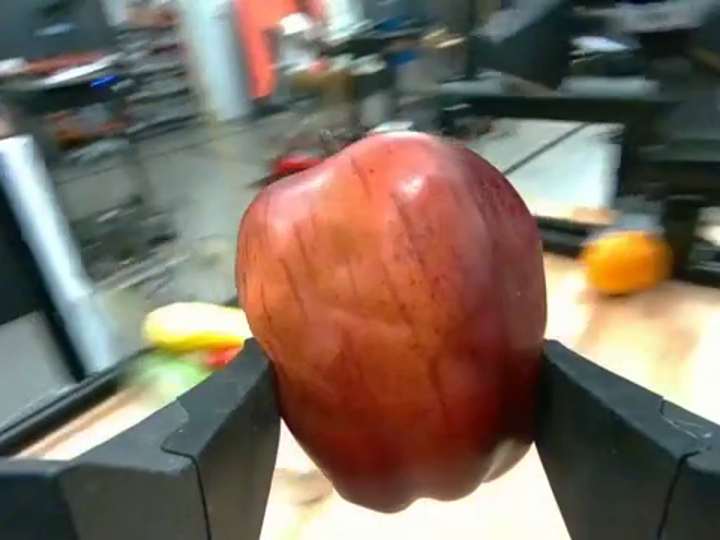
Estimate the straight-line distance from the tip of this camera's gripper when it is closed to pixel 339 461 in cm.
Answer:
2.8

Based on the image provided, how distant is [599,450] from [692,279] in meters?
0.564

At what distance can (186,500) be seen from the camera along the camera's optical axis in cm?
5.9

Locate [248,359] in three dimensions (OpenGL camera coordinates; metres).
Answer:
(-0.021, -0.017, -0.093)

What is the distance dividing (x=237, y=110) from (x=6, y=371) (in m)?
4.091

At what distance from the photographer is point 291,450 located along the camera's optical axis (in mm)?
341

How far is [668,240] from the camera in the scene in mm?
531

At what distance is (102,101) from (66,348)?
2080 millimetres

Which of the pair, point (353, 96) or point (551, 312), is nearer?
point (551, 312)

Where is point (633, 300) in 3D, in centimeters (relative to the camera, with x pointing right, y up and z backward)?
(29.4, -3.3, -51.8)

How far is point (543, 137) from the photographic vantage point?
415.1cm

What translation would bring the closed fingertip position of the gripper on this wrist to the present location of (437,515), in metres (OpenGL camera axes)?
(0.040, -0.141, -0.208)

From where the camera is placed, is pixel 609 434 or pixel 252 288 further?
pixel 252 288

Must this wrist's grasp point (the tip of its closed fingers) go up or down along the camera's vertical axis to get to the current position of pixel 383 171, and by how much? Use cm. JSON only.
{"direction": "up", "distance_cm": 3.8}

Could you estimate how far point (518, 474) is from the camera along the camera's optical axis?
338 mm

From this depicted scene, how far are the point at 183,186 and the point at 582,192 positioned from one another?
3098 millimetres

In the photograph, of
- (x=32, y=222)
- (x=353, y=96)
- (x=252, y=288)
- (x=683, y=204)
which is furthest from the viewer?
(x=353, y=96)

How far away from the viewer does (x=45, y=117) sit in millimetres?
2952

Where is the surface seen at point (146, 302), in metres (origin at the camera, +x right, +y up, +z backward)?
(-0.205, -0.031, -0.464)

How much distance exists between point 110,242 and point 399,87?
301.2 centimetres

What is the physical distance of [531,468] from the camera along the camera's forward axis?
13.49 inches

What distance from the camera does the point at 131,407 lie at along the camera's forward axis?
0.437 m

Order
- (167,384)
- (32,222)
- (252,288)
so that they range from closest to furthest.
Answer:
1. (252,288)
2. (167,384)
3. (32,222)

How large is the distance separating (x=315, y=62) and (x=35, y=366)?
3.581 m

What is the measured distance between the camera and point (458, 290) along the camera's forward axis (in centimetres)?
8.3

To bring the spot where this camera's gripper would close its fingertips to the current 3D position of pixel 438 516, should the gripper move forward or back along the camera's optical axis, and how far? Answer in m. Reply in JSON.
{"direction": "forward", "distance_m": 0.206}
